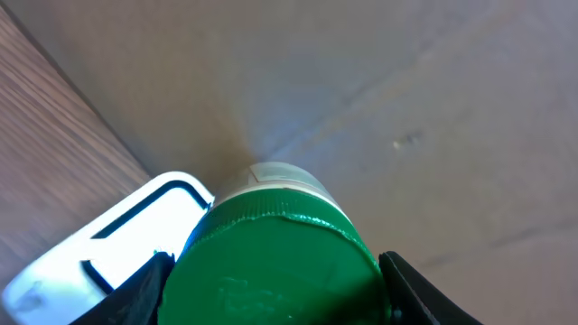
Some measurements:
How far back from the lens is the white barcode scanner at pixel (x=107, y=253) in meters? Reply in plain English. 0.185 meters from the camera.
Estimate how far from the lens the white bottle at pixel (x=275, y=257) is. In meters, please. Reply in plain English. The white bottle at pixel (x=275, y=257) sits about 0.076 meters away.
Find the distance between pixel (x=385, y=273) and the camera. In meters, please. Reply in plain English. Estimated at 0.085 meters.
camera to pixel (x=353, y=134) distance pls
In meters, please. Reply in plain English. The depth is 0.217 meters.
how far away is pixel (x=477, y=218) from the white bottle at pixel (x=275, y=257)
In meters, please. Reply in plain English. Approximately 0.193 meters.
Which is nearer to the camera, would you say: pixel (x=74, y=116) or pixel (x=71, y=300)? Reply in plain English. Pixel (x=71, y=300) is the nearer one.
